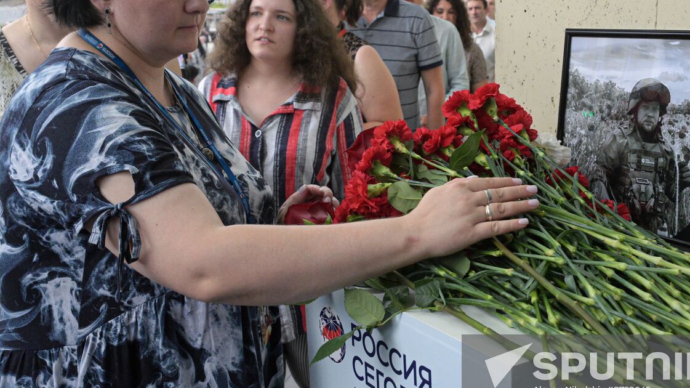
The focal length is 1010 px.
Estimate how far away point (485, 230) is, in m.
1.173
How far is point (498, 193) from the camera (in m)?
1.204
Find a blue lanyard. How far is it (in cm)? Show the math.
Location: (170, 118)
Opposite edges: (84, 28), (253, 218)
Apparent size = √((253 − 84)² + (218 − 28)²) = 254 px
Real size ≈ 30.5 cm
Depth = focal length × real size ÷ apparent size = 1010 × 30.5 ÷ 254 = 121.3 cm
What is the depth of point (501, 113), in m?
1.362
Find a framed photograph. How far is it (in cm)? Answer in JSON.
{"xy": [669, 131], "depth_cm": 156.6}
